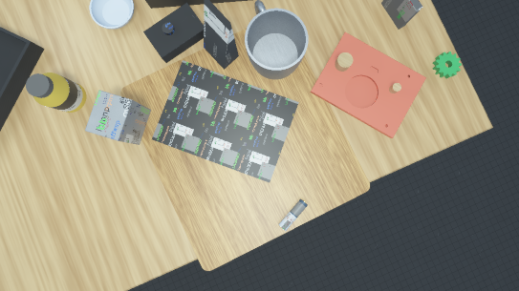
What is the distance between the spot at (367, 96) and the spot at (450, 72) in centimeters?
13
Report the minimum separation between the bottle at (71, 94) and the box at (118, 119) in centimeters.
5
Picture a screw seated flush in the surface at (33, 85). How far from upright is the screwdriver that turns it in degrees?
0
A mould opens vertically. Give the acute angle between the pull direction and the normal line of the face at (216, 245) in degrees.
0
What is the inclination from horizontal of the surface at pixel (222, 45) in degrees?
80
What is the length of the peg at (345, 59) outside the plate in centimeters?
3
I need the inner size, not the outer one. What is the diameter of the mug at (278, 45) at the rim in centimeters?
8
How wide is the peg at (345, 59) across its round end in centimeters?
2
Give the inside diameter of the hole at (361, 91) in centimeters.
5
